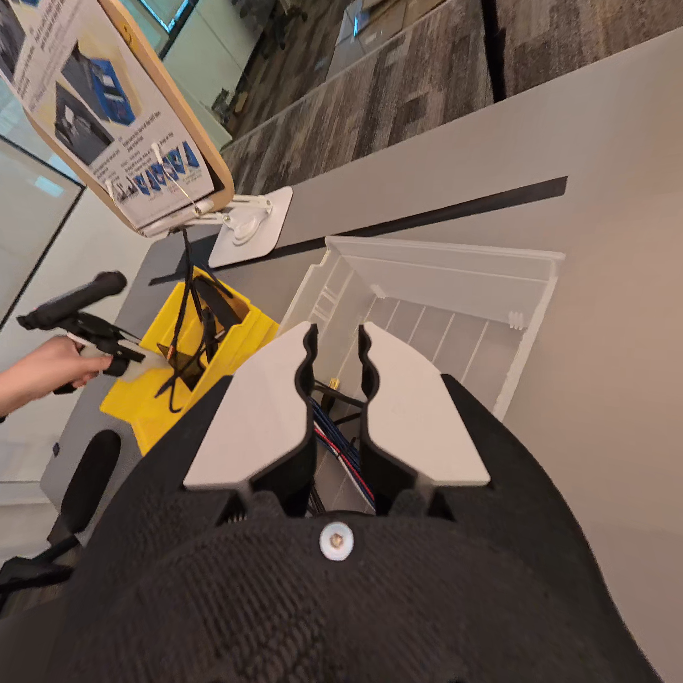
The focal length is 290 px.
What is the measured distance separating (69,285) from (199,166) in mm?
2948

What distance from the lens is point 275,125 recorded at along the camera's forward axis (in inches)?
105.74

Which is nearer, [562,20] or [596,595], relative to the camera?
[596,595]

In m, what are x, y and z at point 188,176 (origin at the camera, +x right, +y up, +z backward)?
(-0.221, 0.238, -0.413)

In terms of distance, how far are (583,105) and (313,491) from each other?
516 mm

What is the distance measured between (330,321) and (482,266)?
0.549 ft

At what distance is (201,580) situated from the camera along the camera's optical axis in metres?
0.046

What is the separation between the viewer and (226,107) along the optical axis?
334.6 cm

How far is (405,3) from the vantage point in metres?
2.133

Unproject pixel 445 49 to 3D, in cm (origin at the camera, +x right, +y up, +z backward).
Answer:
(60.8, 170.1, -167.0)

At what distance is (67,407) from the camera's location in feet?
7.994

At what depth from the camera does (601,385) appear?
0.223 m

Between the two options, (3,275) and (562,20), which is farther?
(3,275)

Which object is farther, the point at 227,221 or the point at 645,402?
the point at 227,221

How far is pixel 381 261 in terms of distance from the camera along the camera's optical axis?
29.1 cm

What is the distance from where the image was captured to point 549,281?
187 mm

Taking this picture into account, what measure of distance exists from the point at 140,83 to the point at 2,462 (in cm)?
314.1

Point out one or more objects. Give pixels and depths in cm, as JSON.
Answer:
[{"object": "yellow bin", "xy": [148, 399], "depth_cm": 50.4}, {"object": "black chair armrest", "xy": [88, 476], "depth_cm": 58.1}, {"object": "white bin", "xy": [443, 266], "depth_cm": 24.6}]
